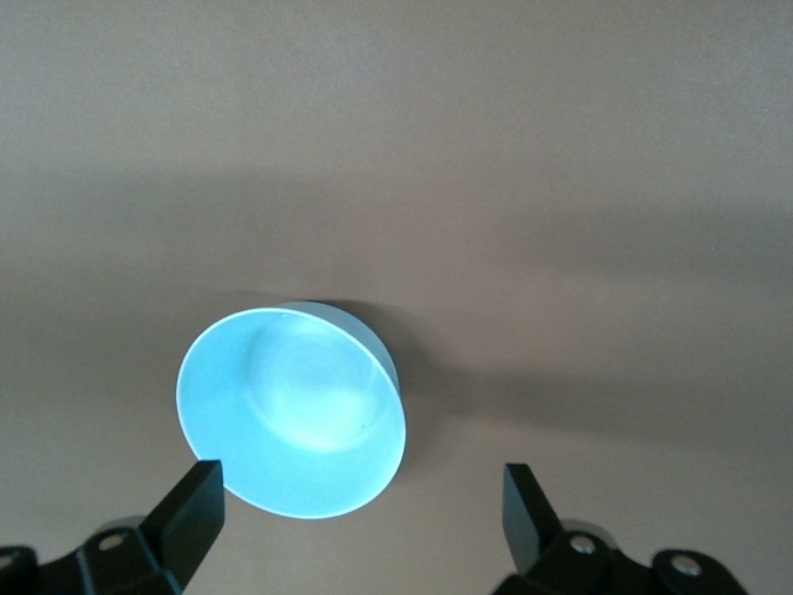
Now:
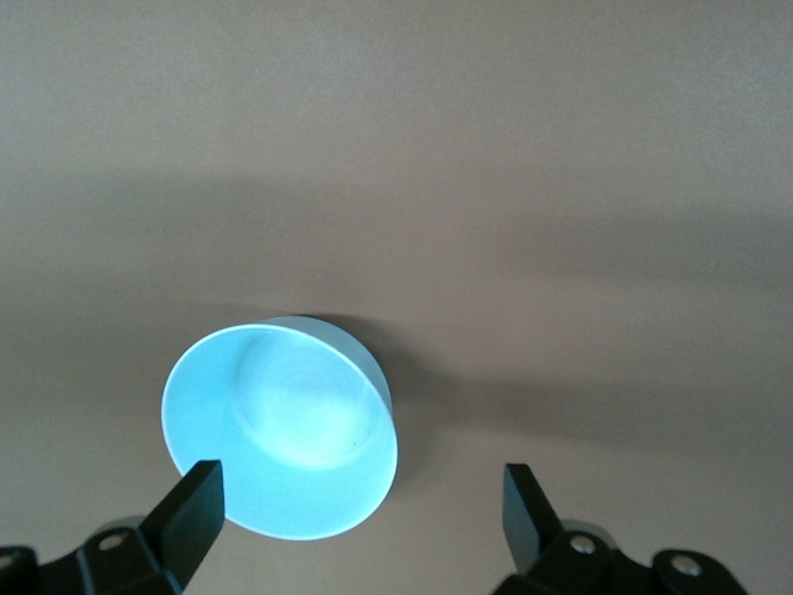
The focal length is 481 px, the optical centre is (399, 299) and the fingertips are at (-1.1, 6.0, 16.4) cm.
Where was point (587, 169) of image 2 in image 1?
[591, 156]
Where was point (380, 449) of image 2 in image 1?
[388, 432]
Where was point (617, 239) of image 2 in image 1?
[620, 225]
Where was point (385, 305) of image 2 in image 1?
[394, 291]
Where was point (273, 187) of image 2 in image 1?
[283, 176]
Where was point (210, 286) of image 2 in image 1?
[222, 272]
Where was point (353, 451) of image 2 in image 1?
[361, 434]
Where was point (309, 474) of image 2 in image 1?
[317, 456]
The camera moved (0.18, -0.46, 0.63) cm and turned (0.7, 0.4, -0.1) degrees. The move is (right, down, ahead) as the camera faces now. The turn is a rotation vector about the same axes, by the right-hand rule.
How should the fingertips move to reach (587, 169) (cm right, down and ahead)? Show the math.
In image 1: (591, 156)
Lens distortion: small
Without the rotation = (591, 156) rotated by (-0.7, -0.4, 0.1) degrees = (587, 163)
Disparity in y = 163 - 169 = -6 px, too small to triangulate
Depth by eye ≈ 21.2 cm
Right of the camera = (x - centre x) * depth / focal length = (587 - 399) * 21.2 / 481 = 8.3 cm
Down from the camera = (y - centre y) * depth / focal length = (169 - 299) * 21.2 / 481 = -5.7 cm
From the fingertips = (right, down, depth) - fingertips = (8.3, -5.7, 21.2) - (-1.1, 6.0, 16.4) = (9.4, -11.7, 4.8) cm
Is that point where the fingertips would close? no
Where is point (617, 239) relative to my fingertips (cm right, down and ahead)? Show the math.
In image 1: (620, 225)
Lens distortion: small
Without the rotation = (620, 225) rotated by (-0.7, -0.4, 0.1) degrees = (616, 232)
Disparity in y = 232 - 239 = -7 px, too small to triangulate
Depth by eye ≈ 21.9 cm
Right of the camera = (x - centre x) * depth / focal length = (617 - 399) * 21.9 / 481 = 9.9 cm
Down from the camera = (y - centre y) * depth / focal length = (239 - 299) * 21.9 / 481 = -2.7 cm
From the fingertips = (right, down, depth) - fingertips = (9.9, -2.7, 21.9) - (-1.1, 6.0, 16.4) = (11.0, -8.7, 5.5) cm
Is that point where the fingertips would close? no
